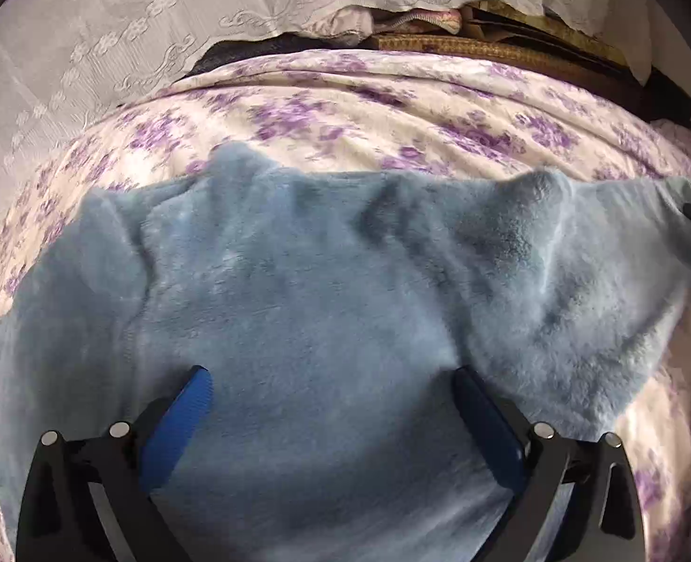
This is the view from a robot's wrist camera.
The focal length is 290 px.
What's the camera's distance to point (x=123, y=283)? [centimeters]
The depth is 12.7 cm.
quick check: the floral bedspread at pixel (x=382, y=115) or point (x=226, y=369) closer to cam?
Point (x=226, y=369) is nearer.
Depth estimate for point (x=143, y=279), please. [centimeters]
Somewhere near 13.0 cm.
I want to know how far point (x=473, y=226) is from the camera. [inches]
4.7 in.
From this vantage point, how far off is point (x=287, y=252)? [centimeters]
Approximately 13.8 cm.
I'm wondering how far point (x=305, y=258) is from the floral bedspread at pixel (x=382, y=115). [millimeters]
About 145 mm.
